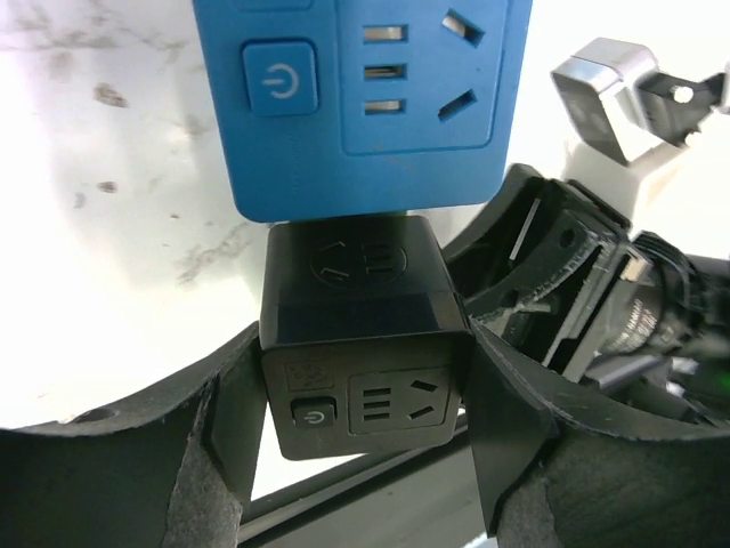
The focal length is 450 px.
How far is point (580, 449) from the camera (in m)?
0.065
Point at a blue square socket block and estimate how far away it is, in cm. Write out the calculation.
Location: (358, 107)
Edges: (217, 111), (512, 111)
Apparent size = 512 − 217 = 295 px
Actual size ≈ 7.2 cm
Distance = focal length × actual size ÷ apparent size = 450 × 7.2 ÷ 295 = 11.0 cm
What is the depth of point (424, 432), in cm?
14.1
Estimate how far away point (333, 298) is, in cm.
12.7
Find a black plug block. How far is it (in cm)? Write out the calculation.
Location: (366, 337)
Edges: (261, 344), (468, 325)
Apparent size = √((468 − 261)² + (344 − 325)²) = 208 px
Actual size ≈ 5.5 cm
Distance = focal length × actual size ÷ apparent size = 450 × 5.5 ÷ 208 = 11.9 cm
